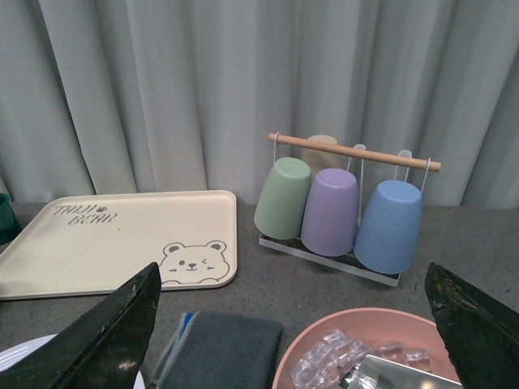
Relative to the TCP, is the cup rack at (356, 152) off to the right? (yes/no) yes
fingertips to the cup rack at (356, 152), forward component along the gripper's pointing direction only? 375 mm
